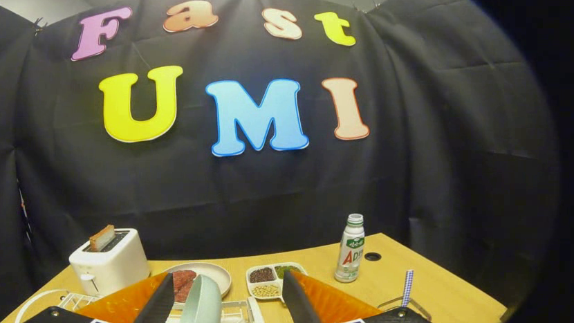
Depth estimate for the bottle at pixel x=350, y=247, please. Report lengths in meters. Use a full sentence.
In this image, the depth of the bottle at pixel x=350, y=247 is roughly 0.467 m.
What depth does the camera see the toaster at pixel x=108, y=262 at, in meters? Use a full sentence.
The camera is separated from the toaster at pixel x=108, y=262 by 0.294 m.
ok so the spot at pixel x=205, y=103 and the spot at pixel x=336, y=198, which one is further away from the camera in this shot
Use a full sentence.
Checking the spot at pixel x=205, y=103 against the spot at pixel x=336, y=198, the farther from the camera turns out to be the spot at pixel x=336, y=198.
depth from camera for the spot at pixel x=421, y=180
Report lengths in meters. Use a full sentence.
In camera coordinates, the spot at pixel x=421, y=180 has a depth of 0.892 m.
From this vantage point, how far off is the spot at pixel x=300, y=264, in meters? Use a full sentence.
The camera sees the spot at pixel x=300, y=264 at a depth of 0.576 m.
